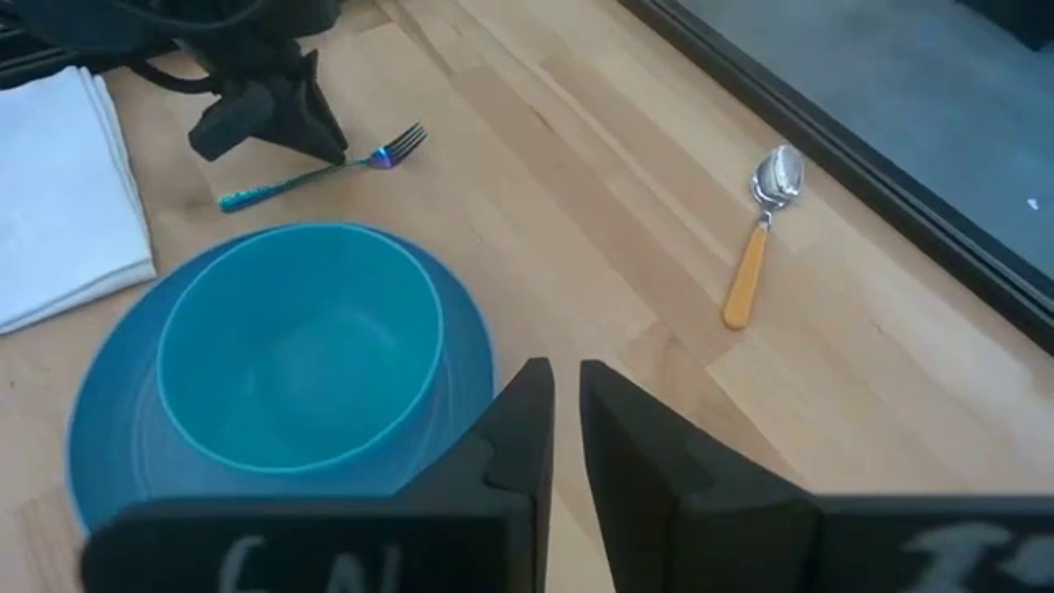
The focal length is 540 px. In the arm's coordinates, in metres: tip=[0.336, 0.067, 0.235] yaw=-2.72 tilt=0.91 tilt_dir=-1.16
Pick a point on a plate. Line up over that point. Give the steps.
Plate: at (134, 462)
Going straight down, the gripper lands at: (541, 544)
Offset right in the image ≈ -0.242 m
Offset up in the image ≈ 0.039 m
Image right, in the arm's axes = (cos(yaw), sin(yaw)) = (cos(-2.72), sin(-2.72)) = (-0.912, -0.409)
Image up, in the arm's axes = (-sin(yaw), cos(yaw)) = (0.409, -0.912)
Move = offset right × image right + offset up × image up = -0.242 × (-0.912, -0.409) + 0.039 × (0.409, -0.912) = (0.237, 0.063) m
New position = tip + move = (0.336, 0.067) + (0.237, 0.063) = (0.573, 0.130) m
Distance to move = √(0.237² + 0.063²) = 0.245 m
Lined up before the move (within 0.02 m)? 0.245 ≥ 0.02, so no
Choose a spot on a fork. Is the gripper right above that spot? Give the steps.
Fork: at (386, 157)
Going straight down, the gripper lands at: (541, 544)
Offset right in the image ≈ -0.134 m
Offset up in the image ≈ 0.307 m
Image right, in the arm's axes = (cos(yaw), sin(yaw)) = (cos(-2.72), sin(-2.72)) = (-0.912, -0.409)
Image up, in the arm's axes = (-sin(yaw), cos(yaw)) = (0.409, -0.912)
Move = offset right × image right + offset up × image up = -0.134 × (-0.912, -0.409) + 0.307 × (0.409, -0.912) = (0.248, -0.225) m
New position = tip + move = (0.336, 0.067) + (0.248, -0.225) = (0.584, -0.158) m
Distance to move = √(0.248² + (-0.225)²) = 0.335 m
Lined up (within 0.02 m)? 0.335 ≥ 0.02, so no
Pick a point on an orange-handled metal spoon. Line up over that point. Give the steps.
Orange-handled metal spoon: at (778, 180)
Going straight down, the gripper lands at: (541, 544)
Offset right in the image ≈ 0.209 m
Offset up in the image ≈ 0.289 m
Image right, in the arm's axes = (cos(yaw), sin(yaw)) = (cos(-2.72), sin(-2.72)) = (-0.912, -0.409)
Image up, in the arm's axes = (-sin(yaw), cos(yaw)) = (0.409, -0.912)
Move = offset right × image right + offset up × image up = 0.209 × (-0.912, -0.409) + 0.289 × (0.409, -0.912) = (-0.072, -0.349) m
New position = tip + move = (0.336, 0.067) + (-0.072, -0.349) = (0.264, -0.282) m
Distance to move = √((-0.072)² + (-0.349)²) = 0.356 m
Lined up before the move (within 0.02 m)? 0.356 ≥ 0.02, so no
